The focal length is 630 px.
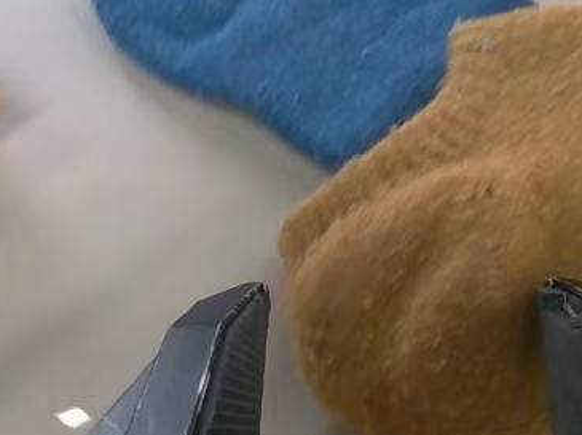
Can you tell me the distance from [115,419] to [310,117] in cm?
10.0

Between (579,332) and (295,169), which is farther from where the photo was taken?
(295,169)

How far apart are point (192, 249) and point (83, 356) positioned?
0.032 m

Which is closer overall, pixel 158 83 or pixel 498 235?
pixel 498 235

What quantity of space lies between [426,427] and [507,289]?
0.025 metres

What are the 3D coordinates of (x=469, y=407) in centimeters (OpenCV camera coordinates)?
(2.7, 2.9, 9.3)

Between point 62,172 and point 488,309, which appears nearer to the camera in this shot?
point 488,309

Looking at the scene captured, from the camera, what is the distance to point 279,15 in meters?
0.169

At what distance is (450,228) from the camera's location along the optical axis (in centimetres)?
9.5

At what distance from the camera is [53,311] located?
134 millimetres

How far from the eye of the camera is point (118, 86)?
171 millimetres

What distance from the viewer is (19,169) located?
15.4 cm

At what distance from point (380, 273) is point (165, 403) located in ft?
0.134

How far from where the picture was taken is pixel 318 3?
173 mm

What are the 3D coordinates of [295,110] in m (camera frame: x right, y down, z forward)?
(0.001, -0.026, 0.155)

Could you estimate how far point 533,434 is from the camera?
96 mm

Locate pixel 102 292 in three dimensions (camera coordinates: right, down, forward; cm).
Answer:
(-4.0, 1.6, 13.7)

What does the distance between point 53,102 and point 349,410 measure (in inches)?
4.55

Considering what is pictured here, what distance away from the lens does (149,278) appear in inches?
5.50

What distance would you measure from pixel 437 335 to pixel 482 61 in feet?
0.192

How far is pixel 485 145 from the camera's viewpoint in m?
0.111
